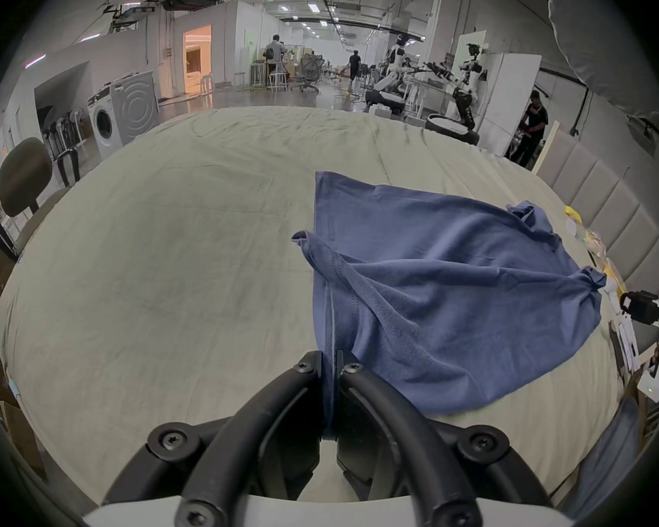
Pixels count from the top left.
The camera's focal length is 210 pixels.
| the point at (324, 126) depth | 54.7 centimetres |
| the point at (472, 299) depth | 19.8 centimetres |
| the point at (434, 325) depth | 17.8 centimetres |
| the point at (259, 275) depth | 20.8 centimetres |
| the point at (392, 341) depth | 15.4 centimetres |
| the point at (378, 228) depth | 25.7 centimetres |
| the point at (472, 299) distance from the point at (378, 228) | 13.9 centimetres |
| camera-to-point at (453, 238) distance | 25.8 centimetres |
